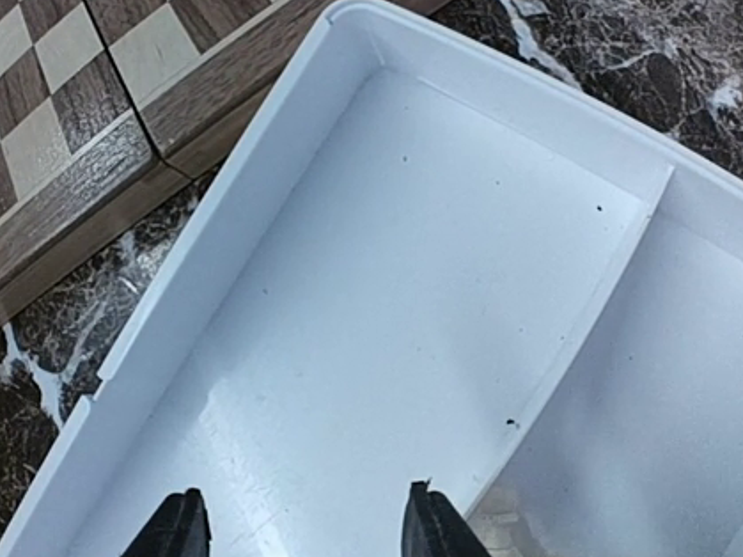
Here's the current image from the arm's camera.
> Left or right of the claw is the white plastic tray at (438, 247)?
right
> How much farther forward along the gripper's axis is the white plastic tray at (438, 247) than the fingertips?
9.6cm
